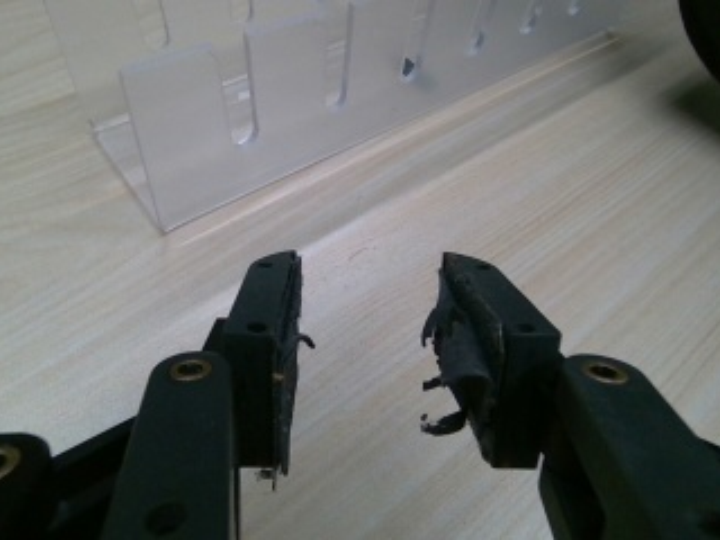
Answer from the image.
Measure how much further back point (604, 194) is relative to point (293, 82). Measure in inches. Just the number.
2.4
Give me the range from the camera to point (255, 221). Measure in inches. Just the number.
7.3
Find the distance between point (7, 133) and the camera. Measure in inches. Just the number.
7.5
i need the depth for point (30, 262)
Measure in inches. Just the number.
6.3
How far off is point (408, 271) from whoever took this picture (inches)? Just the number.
7.2
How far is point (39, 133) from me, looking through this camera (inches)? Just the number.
7.6
